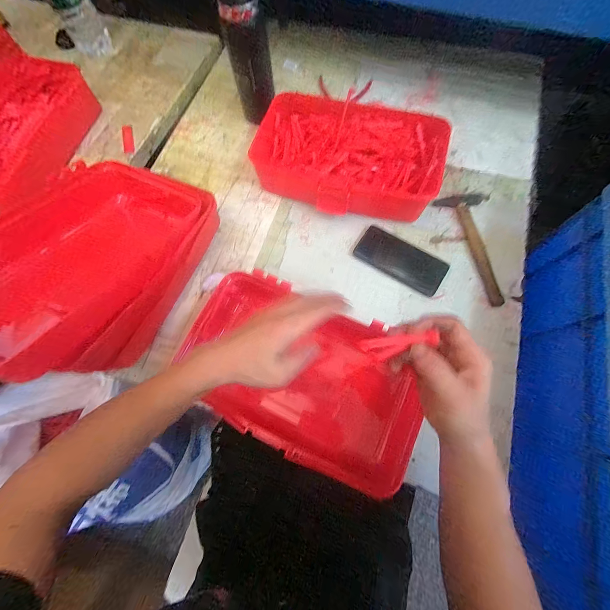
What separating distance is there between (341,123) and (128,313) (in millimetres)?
489

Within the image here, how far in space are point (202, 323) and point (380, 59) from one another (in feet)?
2.626

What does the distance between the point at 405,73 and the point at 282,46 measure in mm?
332

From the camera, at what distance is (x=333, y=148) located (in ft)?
1.742

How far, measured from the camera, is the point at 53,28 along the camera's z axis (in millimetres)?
765

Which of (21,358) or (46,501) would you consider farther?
(21,358)

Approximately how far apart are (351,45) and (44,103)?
0.738 meters

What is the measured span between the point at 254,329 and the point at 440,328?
0.177m

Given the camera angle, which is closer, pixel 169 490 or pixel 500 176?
pixel 500 176

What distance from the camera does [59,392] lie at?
0.591 m

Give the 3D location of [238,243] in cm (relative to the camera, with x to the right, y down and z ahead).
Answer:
(-13.4, -12.4, 55.8)

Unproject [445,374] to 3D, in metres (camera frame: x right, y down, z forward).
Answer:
(0.122, 0.061, 0.241)

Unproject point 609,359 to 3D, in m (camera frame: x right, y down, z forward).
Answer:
(0.371, 0.066, 0.338)

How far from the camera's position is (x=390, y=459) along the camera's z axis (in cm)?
36.8

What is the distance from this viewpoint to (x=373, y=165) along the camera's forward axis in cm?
53.3

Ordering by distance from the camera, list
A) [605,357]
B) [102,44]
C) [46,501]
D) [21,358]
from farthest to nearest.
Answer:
1. [102,44]
2. [605,357]
3. [21,358]
4. [46,501]

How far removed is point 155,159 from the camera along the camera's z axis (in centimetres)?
64.1

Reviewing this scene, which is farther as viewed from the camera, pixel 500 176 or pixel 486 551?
pixel 500 176

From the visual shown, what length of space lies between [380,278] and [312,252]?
0.141m

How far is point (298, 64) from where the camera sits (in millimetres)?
717

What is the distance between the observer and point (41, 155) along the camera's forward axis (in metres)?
0.567

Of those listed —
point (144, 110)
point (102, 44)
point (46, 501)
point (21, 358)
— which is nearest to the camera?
point (46, 501)

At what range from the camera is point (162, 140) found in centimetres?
64.8
